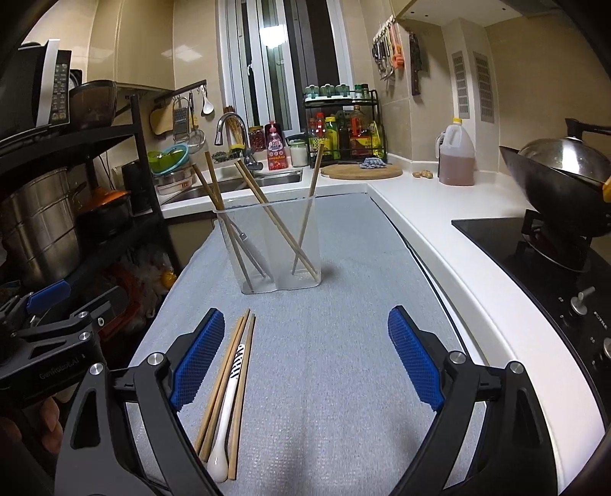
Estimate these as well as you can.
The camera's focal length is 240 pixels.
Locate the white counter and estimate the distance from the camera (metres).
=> (438, 213), 0.48 m
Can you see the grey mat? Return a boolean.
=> true
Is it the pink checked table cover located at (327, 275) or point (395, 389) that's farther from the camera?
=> I don't see a pink checked table cover.
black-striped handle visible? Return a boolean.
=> true
